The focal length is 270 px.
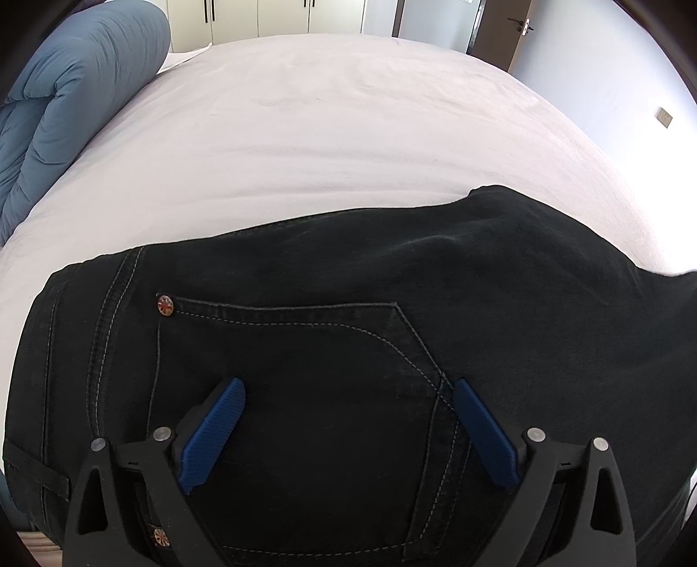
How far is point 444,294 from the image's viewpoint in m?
0.130

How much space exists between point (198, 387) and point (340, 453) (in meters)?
0.075

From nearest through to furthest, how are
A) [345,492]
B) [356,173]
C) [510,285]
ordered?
[345,492] → [510,285] → [356,173]

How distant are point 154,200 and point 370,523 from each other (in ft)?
0.894

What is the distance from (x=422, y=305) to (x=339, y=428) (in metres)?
0.070

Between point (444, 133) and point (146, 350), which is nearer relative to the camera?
point (146, 350)

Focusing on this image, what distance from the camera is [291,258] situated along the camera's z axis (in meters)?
0.141

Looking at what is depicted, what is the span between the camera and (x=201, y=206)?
0.178 metres

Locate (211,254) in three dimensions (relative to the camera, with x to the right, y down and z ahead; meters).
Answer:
(-0.079, -0.025, 0.142)

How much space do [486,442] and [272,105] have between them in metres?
0.377

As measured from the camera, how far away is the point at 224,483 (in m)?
0.094

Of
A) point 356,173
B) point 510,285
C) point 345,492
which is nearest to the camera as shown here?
point 345,492

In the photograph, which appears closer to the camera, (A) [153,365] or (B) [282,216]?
(A) [153,365]

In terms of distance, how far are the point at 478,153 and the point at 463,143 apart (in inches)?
0.84

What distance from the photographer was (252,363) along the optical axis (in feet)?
0.399

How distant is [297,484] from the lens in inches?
3.80

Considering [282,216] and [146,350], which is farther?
[282,216]

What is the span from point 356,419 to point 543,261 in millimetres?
152

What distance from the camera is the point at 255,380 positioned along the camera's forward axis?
11.9cm

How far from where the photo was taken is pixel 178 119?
0.851 feet

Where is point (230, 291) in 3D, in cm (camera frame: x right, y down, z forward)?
(-5.9, -0.3, 12.9)

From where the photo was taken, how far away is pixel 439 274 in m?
0.134

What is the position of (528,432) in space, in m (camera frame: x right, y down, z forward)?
(0.063, 0.047, 0.069)
